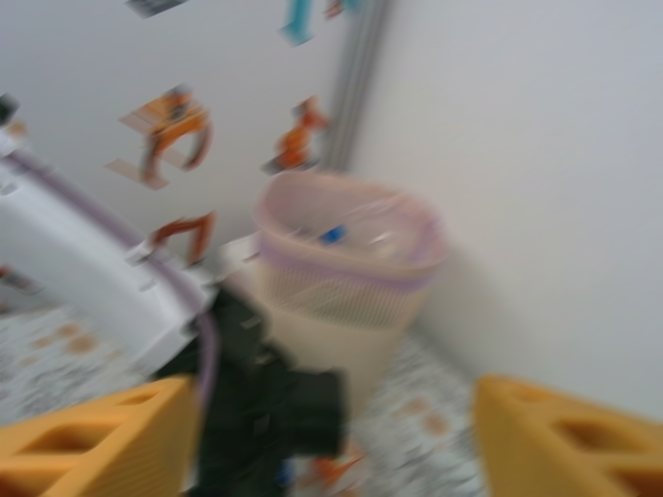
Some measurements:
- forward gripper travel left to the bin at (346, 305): 35.0 centimetres
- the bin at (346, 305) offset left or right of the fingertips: Right: 1.6 centimetres
